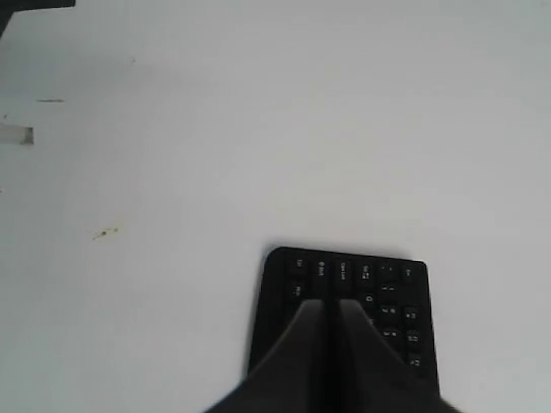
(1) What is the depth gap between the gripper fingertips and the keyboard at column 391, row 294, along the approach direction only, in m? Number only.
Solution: 0.266
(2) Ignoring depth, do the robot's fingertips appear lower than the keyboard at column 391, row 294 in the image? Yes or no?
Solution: Yes.
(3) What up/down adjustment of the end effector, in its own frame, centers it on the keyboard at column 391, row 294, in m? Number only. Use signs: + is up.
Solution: -0.127
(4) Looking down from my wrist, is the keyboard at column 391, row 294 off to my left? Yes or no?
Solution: No.
